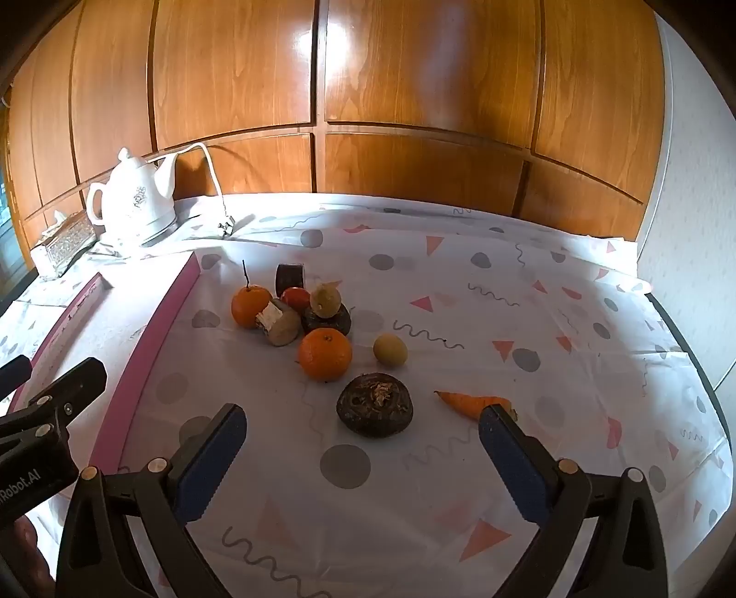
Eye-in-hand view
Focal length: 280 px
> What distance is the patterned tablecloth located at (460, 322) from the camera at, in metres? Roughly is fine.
Around 0.27 m.
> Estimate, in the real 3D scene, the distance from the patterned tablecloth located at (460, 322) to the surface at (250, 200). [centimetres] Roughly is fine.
Around 42 cm.
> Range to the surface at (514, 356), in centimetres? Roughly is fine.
Around 24 cm.
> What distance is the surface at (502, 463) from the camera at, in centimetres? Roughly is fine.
Around 8 cm.
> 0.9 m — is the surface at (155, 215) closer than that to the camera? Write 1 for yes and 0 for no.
1
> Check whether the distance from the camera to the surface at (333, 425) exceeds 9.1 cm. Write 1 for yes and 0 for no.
1
